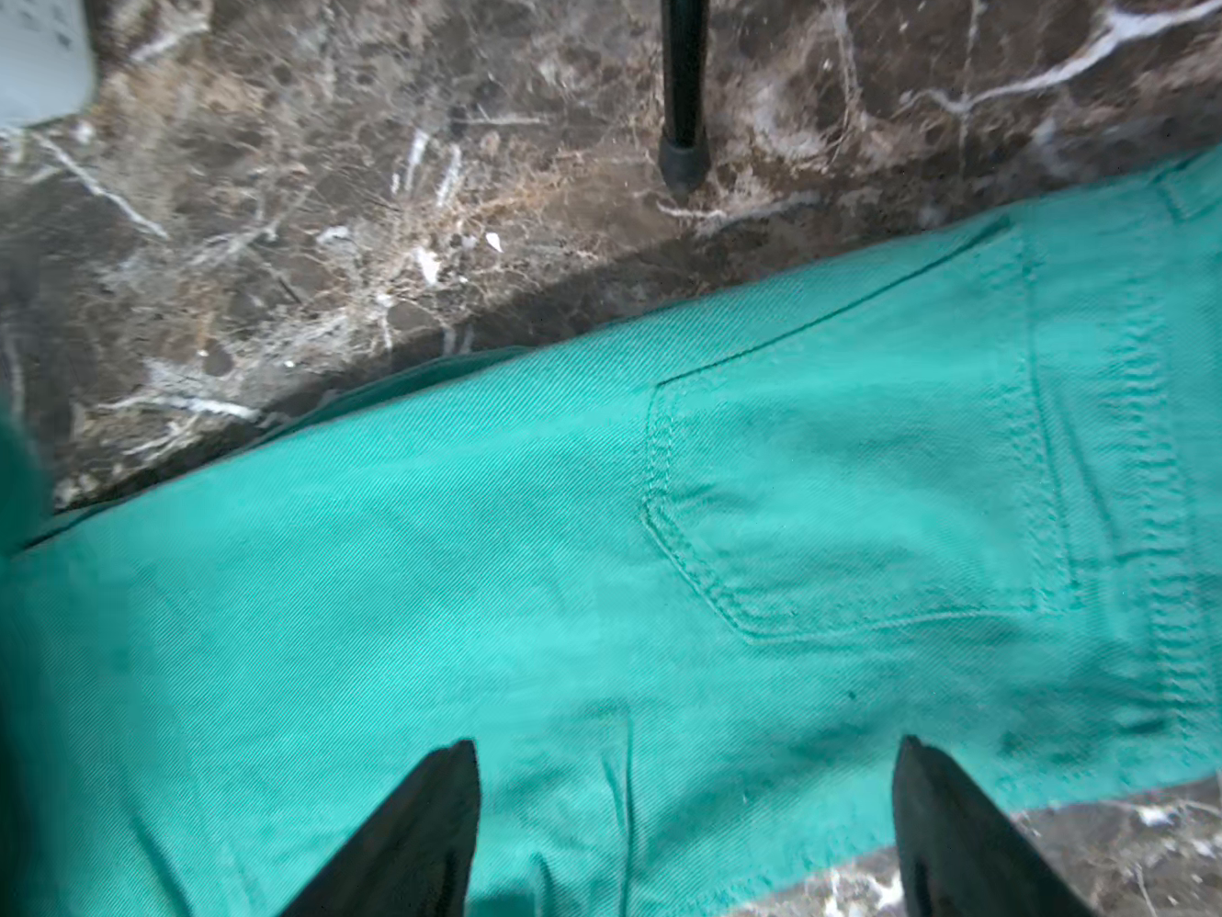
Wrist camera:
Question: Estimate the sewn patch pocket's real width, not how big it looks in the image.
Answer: Looks like 13.5 cm.

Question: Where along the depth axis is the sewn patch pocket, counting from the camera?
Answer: The sewn patch pocket sits about 22.2 cm away.

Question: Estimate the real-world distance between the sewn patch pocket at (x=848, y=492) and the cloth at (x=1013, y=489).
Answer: My estimate is 5.3 cm.

